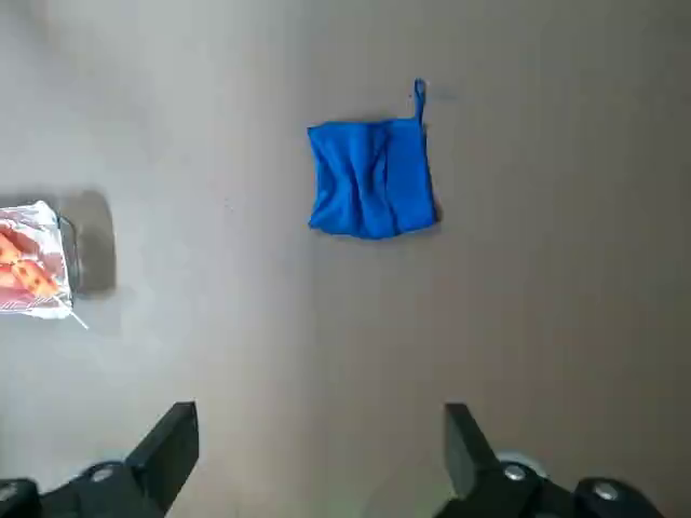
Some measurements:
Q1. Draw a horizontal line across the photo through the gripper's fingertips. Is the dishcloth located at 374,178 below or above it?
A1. Above.

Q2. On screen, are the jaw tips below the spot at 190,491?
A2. Nope.

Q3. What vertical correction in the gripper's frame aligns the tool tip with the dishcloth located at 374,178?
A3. Up: 11.5 centimetres.

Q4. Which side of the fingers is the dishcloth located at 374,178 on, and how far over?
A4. Right: 4.2 centimetres.

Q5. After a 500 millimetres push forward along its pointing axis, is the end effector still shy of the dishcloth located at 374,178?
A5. Nope.

